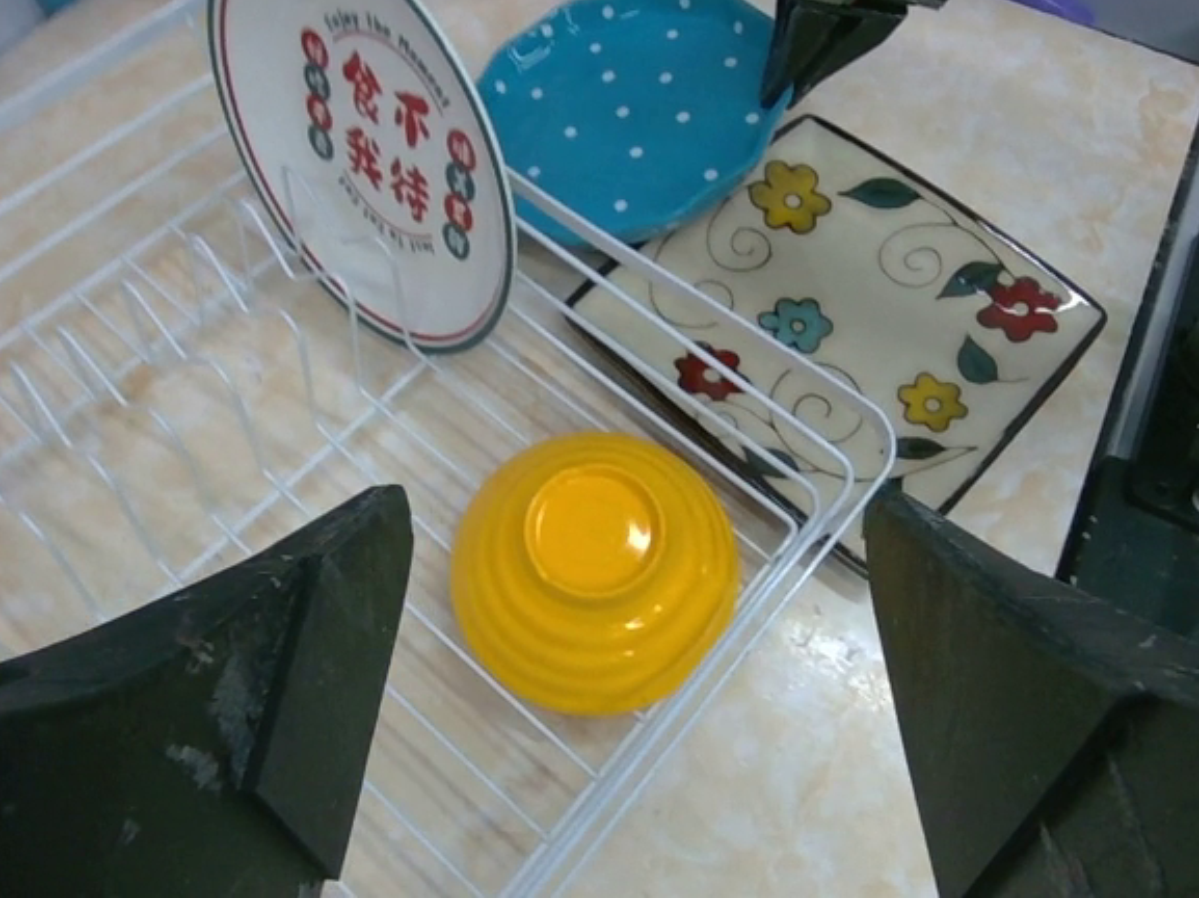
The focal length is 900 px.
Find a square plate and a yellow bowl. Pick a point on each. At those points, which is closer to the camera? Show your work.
Square plate: at (890, 285), depth ≈ 49.5 cm
Yellow bowl: at (595, 549), depth ≈ 35.0 cm
Compare the depths: 35.0 < 49.5
Closer to the camera: yellow bowl
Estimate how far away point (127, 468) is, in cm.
44.1
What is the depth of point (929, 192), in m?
0.513
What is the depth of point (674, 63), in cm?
54.5
